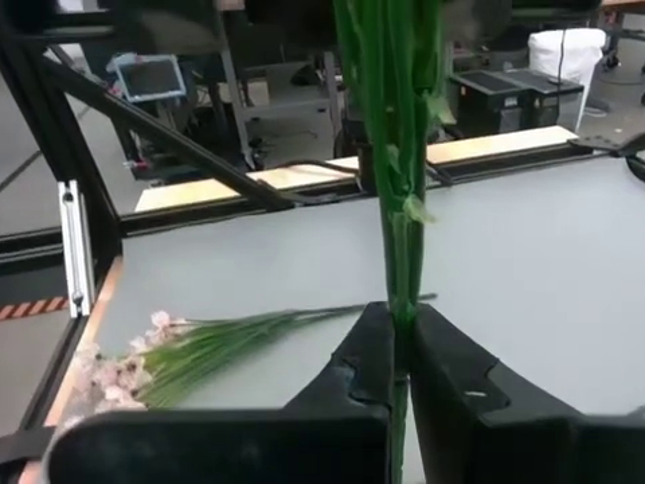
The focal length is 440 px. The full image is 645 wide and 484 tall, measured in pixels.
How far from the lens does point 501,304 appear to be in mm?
405

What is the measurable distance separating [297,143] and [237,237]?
2554 mm

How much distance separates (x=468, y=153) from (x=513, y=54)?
9.309 feet

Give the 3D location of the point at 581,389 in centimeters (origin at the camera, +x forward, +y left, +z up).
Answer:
(32.0, -20.3, -11.6)

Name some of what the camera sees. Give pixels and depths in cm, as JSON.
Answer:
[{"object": "green stem", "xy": [399, 274], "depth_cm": 9.4}]

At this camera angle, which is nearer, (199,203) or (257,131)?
(199,203)

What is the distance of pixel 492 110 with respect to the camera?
2032 mm

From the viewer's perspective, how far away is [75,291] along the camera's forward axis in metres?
0.490

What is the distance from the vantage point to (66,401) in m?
0.386

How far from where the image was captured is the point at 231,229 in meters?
0.564

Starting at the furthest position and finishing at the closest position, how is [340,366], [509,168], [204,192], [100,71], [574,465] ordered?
[100,71], [204,192], [509,168], [340,366], [574,465]

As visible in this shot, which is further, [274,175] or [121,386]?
[274,175]

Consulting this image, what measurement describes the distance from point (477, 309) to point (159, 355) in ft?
0.951

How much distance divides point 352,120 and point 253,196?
16.0 centimetres

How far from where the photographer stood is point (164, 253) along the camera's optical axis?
541 millimetres

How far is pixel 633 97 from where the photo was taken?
3.154 meters

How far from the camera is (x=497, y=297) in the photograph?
0.415m

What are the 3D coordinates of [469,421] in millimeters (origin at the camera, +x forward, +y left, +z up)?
(59, -21, -25)
